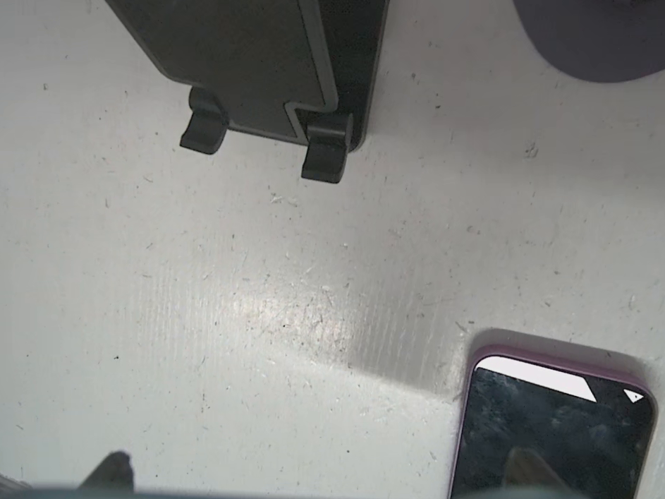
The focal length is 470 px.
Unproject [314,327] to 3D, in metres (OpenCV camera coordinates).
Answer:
(-0.009, 0.035, 0.232)

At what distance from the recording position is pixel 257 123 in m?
0.18

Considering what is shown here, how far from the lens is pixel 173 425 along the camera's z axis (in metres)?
0.27

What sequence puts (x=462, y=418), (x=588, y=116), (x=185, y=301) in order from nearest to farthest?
(x=588, y=116), (x=462, y=418), (x=185, y=301)

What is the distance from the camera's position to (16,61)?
0.24 meters

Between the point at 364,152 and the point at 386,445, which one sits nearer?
the point at 364,152

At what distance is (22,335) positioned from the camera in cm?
28.2

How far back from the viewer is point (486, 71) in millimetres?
189

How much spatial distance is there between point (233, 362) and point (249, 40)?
0.16m

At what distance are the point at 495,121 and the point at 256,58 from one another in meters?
0.10

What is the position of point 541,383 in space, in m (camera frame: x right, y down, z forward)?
(0.087, 0.051, 0.207)

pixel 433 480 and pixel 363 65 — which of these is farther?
pixel 433 480

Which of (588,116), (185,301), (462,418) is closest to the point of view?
(588,116)

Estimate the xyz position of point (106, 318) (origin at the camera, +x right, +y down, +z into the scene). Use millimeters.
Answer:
(-127, 37, 263)

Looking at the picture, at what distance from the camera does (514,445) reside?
0.710ft

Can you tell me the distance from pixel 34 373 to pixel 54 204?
103mm

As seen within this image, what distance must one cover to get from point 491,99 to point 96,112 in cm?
19.2

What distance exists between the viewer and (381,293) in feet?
0.72

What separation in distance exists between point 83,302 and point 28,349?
0.180ft

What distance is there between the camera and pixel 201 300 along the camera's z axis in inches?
9.63

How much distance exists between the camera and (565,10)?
0.18m

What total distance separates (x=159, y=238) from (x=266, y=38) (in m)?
0.14

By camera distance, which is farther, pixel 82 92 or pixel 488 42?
pixel 82 92
